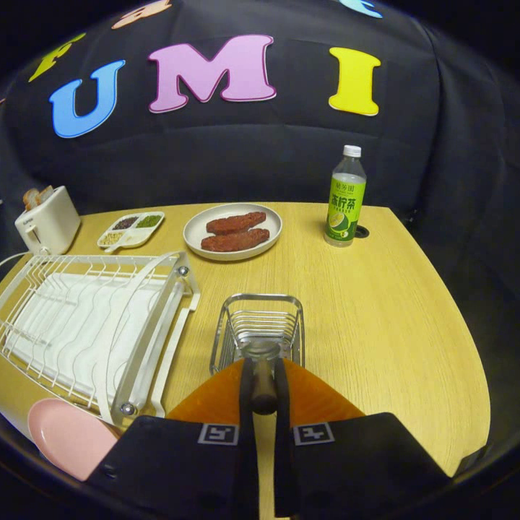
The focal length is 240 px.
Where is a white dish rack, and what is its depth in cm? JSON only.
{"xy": [76, 323], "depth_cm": 27.5}
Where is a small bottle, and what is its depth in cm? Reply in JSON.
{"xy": [349, 178], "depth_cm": 33.6}
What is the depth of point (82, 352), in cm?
23.7
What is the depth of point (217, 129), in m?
0.505
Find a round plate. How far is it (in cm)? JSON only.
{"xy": [194, 230], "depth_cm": 46.6}
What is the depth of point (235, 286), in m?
0.349
